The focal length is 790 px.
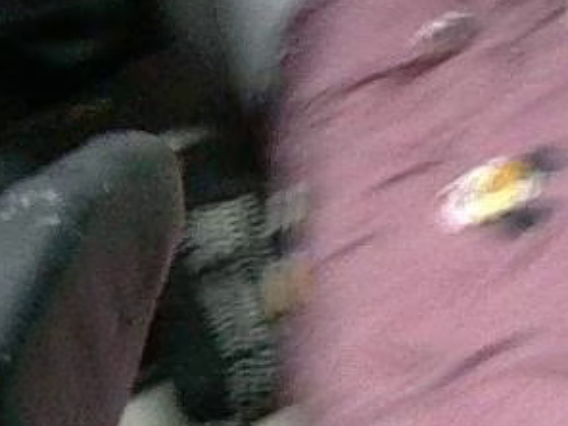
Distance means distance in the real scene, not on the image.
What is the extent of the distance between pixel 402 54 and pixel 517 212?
15.15 inches

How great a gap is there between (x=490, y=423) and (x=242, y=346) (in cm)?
60.4

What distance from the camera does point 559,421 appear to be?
1.747 feet

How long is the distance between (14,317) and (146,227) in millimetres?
30

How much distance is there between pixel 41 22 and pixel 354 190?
44.4 centimetres

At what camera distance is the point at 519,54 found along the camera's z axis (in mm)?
1020

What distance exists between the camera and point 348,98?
102.9 cm

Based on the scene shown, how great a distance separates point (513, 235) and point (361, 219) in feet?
0.548

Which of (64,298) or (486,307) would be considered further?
(486,307)

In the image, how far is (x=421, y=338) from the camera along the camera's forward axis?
65.2 centimetres

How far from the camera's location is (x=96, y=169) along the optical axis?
0.279 ft

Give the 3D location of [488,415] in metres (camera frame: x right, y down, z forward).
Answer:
(0.146, 0.143, 0.559)

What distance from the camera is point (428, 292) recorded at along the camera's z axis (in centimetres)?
70.0

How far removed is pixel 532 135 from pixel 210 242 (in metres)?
0.493

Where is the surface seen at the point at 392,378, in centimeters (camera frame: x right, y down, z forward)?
(8.7, 13.1, 63.1)

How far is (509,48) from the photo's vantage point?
3.403 feet

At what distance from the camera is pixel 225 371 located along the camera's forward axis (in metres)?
1.124

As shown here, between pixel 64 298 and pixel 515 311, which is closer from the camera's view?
pixel 64 298

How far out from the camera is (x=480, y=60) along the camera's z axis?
1.030m

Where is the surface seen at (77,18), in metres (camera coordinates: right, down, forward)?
(-0.253, -0.241, 0.979)
